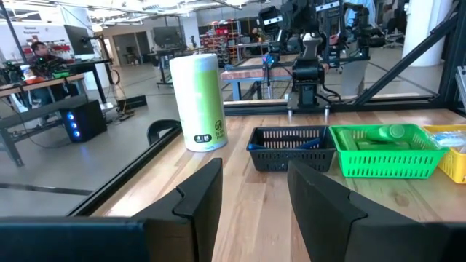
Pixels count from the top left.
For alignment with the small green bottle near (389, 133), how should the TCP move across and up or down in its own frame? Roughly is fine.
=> 28 centimetres to the right and 10 centimetres down
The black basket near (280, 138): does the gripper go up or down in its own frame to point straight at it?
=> down
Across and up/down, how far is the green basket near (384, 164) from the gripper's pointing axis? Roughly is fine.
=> 24 centimetres to the right and 12 centimetres down
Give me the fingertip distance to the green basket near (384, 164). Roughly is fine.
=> 37 centimetres
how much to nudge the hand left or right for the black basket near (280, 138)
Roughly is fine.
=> 9 centimetres to the right
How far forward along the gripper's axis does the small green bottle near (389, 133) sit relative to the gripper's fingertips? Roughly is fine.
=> 32 centimetres
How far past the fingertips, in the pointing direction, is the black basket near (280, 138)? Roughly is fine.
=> 40 centimetres
